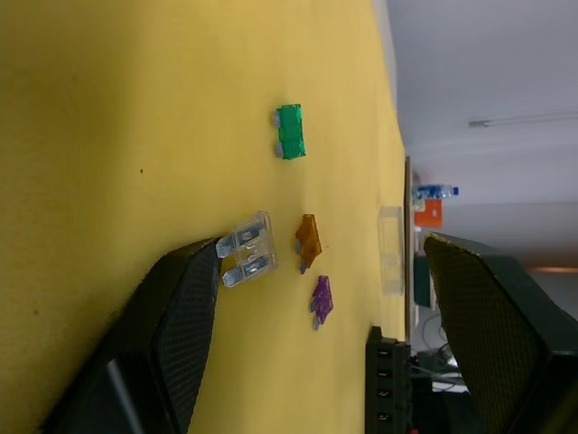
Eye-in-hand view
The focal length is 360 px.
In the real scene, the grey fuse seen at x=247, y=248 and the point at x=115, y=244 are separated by 42 mm, point to point.
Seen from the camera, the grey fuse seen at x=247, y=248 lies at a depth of 100 mm.
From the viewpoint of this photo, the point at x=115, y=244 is 62 mm away.
